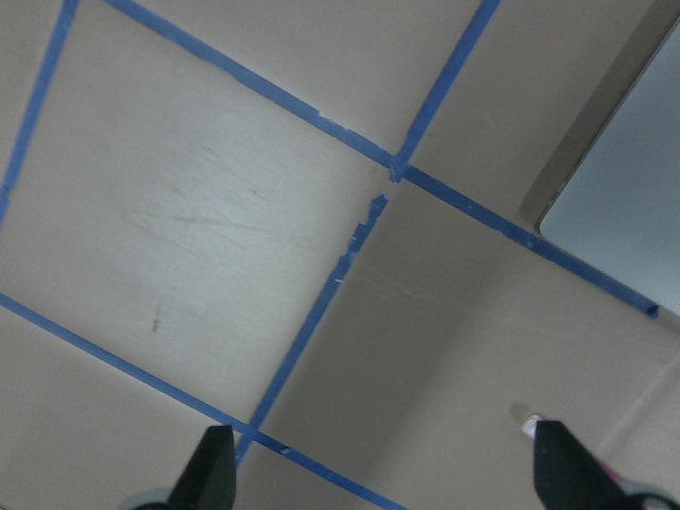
**Question:** Can you tell how far the spot at 14,114 is from the camera, in cm? No need to be exact. Just the number.
**Answer:** 35

**Question:** For this image, determine the depth of the spot at 425,53. Use cm. No need to be exact. Just the number.
**Answer:** 32

**Question:** The spot at 404,492 — depth, in cm? No need to be exact. Just the number.
**Answer:** 40

**Question:** What distance is the spot at 611,167 from the camera at, in cm? No need to be exact. Just the number.
**Answer:** 32

**Question:** Work out how far the spot at 480,328 is from the spot at 492,479. Use cm. No need to be exact. Just the number.
**Answer:** 13

